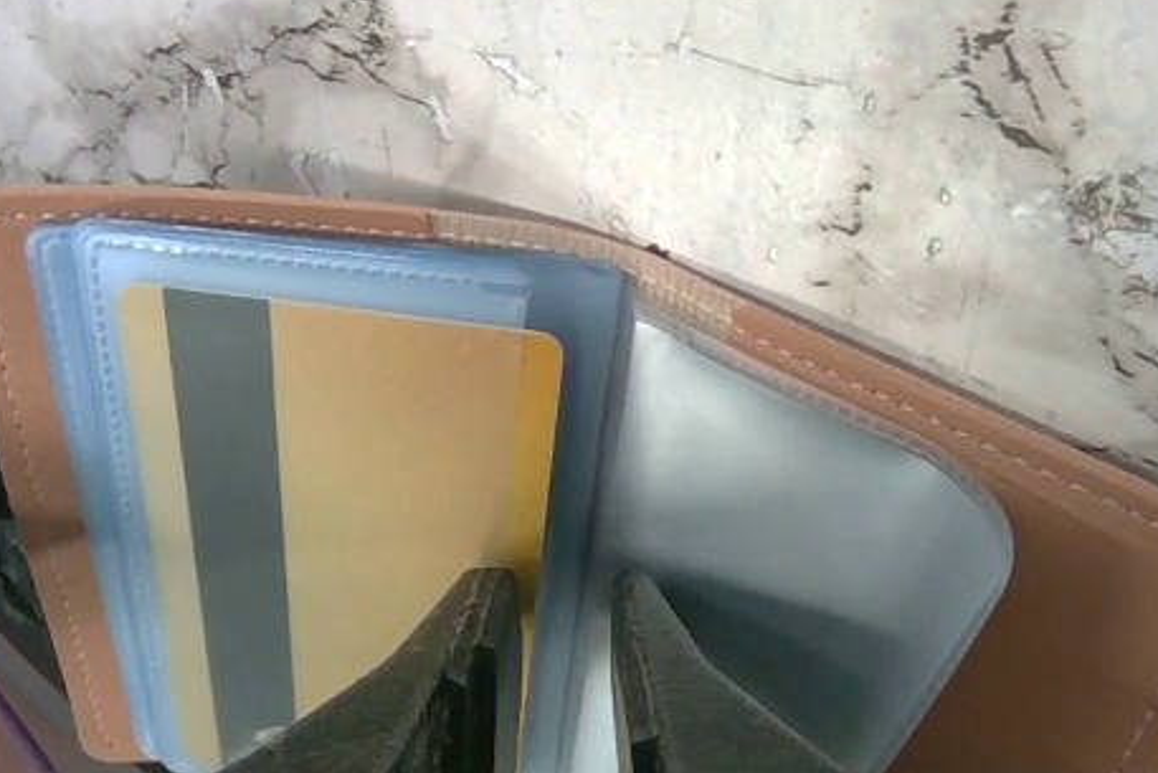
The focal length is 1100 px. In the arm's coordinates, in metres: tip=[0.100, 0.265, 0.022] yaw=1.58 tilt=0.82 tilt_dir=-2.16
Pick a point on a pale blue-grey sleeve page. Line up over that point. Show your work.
Pale blue-grey sleeve page: at (789, 528)
Going straight down, the gripper lands at: (574, 590)
Error right in the picture ≈ 0.031 m
Error up in the picture ≈ 0.020 m
Picture right, in the arm's axes = (cos(yaw), sin(yaw)) = (cos(1.58), sin(1.58)) = (-0.009, 1.000)
Picture up, in the arm's axes = (-sin(yaw), cos(yaw)) = (-1.000, -0.009)
Move = error right × picture right + error up × picture up = 0.031 × (-0.009, 1.000) + 0.020 × (-1.000, -0.009) = (-0.020, 0.031) m
Goal = tip + move = (0.100, 0.265) + (-0.020, 0.031) = (0.080, 0.296) m
Distance to move = √((-0.020)² + 0.031²) = 0.037 m
Lined up to begin with (within 0.02 m)? 0.037 ≥ 0.02, so no
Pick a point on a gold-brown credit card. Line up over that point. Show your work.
Gold-brown credit card: at (361, 492)
Going straight down, the gripper lands at: (574, 590)
Error right in the picture ≈ -0.020 m
Error up in the picture ≈ 0.015 m
Picture right, in the arm's axes = (cos(yaw), sin(yaw)) = (cos(1.58), sin(1.58)) = (-0.009, 1.000)
Picture up, in the arm's axes = (-sin(yaw), cos(yaw)) = (-1.000, -0.009)
Move = error right × picture right + error up × picture up = -0.020 × (-0.009, 1.000) + 0.015 × (-1.000, -0.009) = (-0.015, -0.020) m
Goal = tip + move = (0.100, 0.265) + (-0.015, -0.020) = (0.085, 0.245) m
Distance to move = √((-0.015)² + (-0.020)²) = 0.025 m
Lined up to begin with (within 0.02 m)? 0.025 ≥ 0.02, so no
